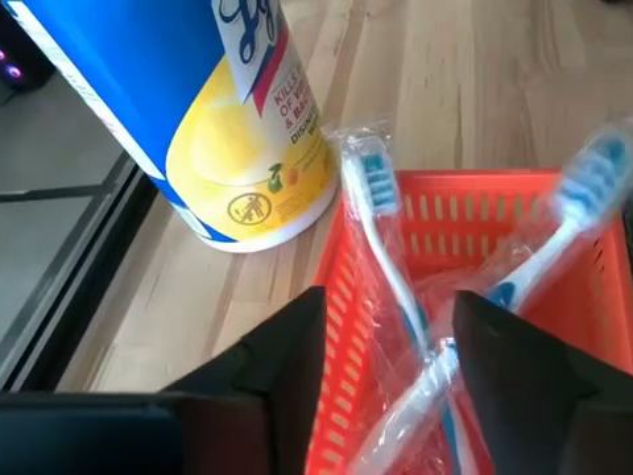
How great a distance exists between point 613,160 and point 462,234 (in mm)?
76

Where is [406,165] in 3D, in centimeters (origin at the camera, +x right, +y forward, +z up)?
(6.0, 27.9, 4.7)

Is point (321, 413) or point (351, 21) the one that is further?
point (351, 21)

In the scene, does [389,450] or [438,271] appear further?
[438,271]

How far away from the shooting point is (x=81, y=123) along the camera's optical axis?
8.011 feet

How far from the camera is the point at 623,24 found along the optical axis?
29.5cm

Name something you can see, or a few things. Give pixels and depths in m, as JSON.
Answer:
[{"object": "orange tray", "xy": [483, 211], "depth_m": 0.192}]

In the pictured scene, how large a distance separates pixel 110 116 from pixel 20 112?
124.28 inches

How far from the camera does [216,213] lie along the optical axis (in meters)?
0.241

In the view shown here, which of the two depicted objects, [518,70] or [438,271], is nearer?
[438,271]

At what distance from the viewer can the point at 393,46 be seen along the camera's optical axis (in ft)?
1.217

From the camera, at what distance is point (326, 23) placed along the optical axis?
1.434 feet

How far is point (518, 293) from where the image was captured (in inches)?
5.80

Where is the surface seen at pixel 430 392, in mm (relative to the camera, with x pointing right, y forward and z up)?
(39, 144, -54)

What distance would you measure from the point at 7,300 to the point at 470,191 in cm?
193.5

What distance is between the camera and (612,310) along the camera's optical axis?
0.443ft

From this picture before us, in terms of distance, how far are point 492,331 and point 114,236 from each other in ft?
0.953

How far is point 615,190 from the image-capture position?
14.0 centimetres
